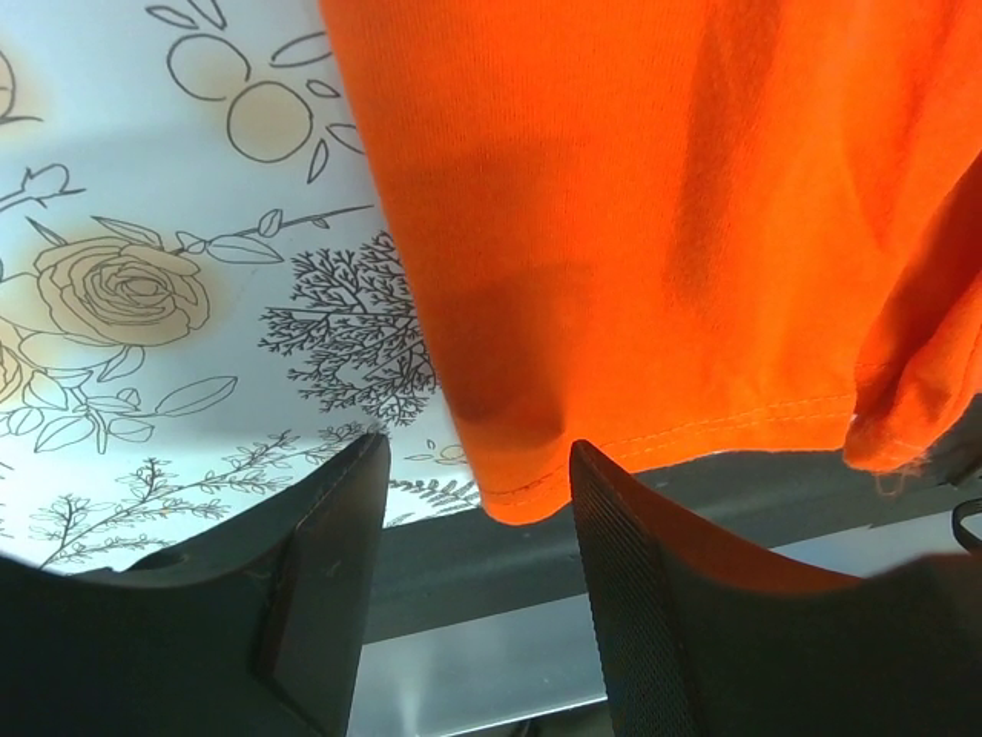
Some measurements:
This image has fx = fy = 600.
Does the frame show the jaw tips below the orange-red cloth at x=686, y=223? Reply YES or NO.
YES.
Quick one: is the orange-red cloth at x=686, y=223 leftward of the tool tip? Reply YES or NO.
NO
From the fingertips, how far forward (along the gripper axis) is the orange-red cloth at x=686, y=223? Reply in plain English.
Measured along the approach axis, the fingertips are short of the orange-red cloth at x=686, y=223 by 1.1 cm.
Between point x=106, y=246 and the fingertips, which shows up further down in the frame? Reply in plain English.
The fingertips are further down in the frame.
